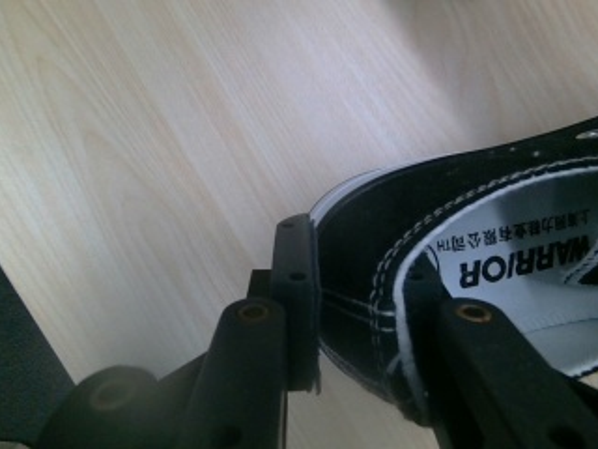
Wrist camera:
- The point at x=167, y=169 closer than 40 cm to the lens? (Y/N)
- Y.
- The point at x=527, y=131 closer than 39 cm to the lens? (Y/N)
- Y.
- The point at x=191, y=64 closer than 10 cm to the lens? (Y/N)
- N.
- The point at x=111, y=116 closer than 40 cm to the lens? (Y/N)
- Y.
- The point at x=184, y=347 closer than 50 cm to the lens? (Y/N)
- Y.
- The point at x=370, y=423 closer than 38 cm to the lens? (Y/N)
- Y.
